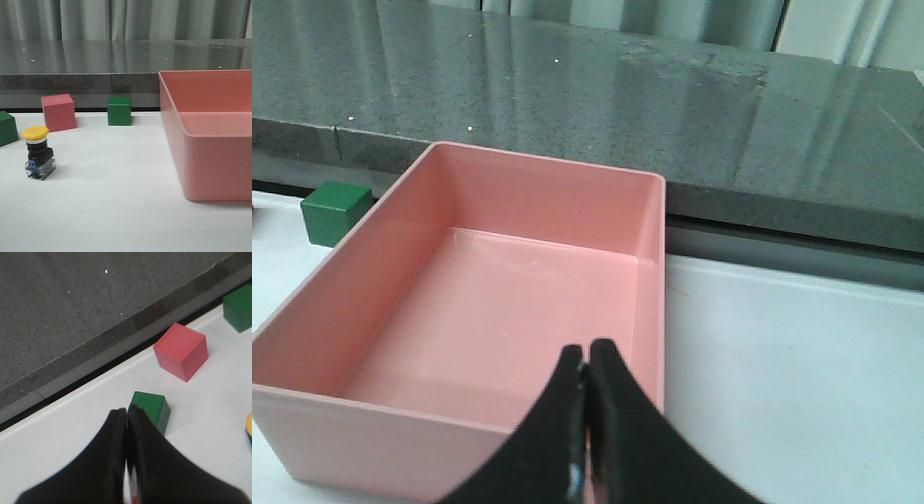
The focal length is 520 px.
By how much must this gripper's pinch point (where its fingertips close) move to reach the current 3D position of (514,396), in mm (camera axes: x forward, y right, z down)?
(288, -58, 90)

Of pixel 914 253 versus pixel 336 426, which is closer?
pixel 336 426

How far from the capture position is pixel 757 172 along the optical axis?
1.886ft

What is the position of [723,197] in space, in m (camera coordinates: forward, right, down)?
(0.541, 0.146, -0.044)

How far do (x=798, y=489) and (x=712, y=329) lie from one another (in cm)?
16.0

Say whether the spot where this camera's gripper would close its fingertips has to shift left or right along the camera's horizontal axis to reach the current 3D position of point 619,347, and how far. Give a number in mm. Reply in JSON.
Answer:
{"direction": "right", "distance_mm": 28}

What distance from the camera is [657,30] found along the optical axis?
43.17 inches

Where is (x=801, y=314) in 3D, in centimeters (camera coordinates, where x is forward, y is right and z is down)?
(53.3, 22.2, 7.6)

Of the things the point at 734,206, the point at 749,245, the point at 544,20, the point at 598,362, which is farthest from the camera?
the point at 544,20

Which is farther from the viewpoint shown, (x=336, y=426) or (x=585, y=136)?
(x=585, y=136)

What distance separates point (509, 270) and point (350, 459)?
249 millimetres

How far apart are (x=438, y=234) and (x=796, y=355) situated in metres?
0.38

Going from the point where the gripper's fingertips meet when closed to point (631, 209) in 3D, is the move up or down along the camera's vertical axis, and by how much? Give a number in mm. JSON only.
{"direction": "up", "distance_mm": 64}

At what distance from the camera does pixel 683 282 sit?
1.817 feet

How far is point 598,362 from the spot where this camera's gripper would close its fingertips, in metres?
0.02

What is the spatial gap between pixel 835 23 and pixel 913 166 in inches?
19.96

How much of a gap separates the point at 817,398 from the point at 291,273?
0.49 meters

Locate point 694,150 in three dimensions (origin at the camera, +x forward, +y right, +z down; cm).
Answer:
(60.8, 12.9, -10.5)

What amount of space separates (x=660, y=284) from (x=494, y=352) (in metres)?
0.15

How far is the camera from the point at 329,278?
363mm

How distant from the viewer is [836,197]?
544 millimetres

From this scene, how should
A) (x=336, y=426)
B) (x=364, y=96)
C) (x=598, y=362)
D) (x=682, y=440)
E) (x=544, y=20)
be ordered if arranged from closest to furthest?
(x=682, y=440) < (x=598, y=362) < (x=336, y=426) < (x=364, y=96) < (x=544, y=20)

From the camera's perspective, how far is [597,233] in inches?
22.27

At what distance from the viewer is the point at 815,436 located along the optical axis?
1.347 feet

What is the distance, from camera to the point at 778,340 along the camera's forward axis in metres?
0.50

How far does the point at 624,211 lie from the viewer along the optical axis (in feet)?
1.79
